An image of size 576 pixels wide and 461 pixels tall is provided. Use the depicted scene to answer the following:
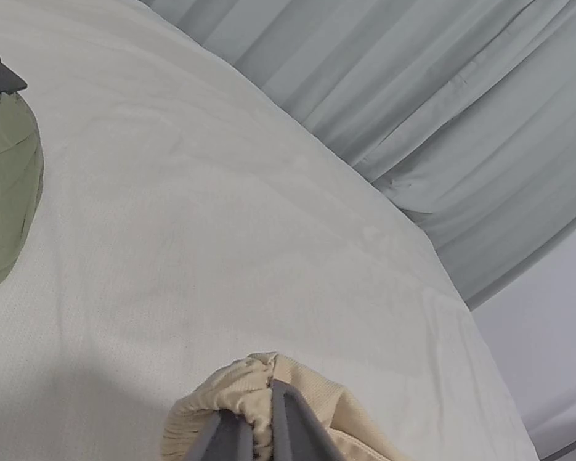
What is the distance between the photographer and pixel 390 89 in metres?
1.136

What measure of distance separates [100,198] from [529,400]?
85.23 inches

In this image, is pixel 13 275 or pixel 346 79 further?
pixel 346 79

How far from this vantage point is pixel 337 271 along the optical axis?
49.5 centimetres

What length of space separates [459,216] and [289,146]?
1.161 meters

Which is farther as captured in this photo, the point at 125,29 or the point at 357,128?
the point at 357,128

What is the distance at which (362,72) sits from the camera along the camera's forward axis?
3.519 feet

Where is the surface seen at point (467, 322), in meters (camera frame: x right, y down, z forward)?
(0.624, 0.318, 1.022)

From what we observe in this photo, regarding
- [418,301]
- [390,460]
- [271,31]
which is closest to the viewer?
[390,460]

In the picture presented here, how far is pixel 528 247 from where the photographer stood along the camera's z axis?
65.65 inches

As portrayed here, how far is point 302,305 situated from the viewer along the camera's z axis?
1.182 feet

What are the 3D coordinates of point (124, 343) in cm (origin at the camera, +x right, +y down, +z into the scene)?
(-10.5, 7.5, 18.5)

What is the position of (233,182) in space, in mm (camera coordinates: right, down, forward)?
(-74, -67, 434)

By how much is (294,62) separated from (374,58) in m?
0.286

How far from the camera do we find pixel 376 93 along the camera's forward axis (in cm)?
114.2

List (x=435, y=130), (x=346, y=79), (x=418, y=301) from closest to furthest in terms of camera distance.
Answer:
(x=418, y=301) → (x=346, y=79) → (x=435, y=130)

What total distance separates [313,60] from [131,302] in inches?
41.72

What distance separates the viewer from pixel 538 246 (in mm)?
1674

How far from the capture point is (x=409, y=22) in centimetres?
95.9

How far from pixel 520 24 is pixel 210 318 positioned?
56.84 inches

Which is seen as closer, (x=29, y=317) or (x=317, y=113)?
(x=29, y=317)

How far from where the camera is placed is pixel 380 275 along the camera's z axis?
24.93 inches

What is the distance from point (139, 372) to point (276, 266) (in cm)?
21.7
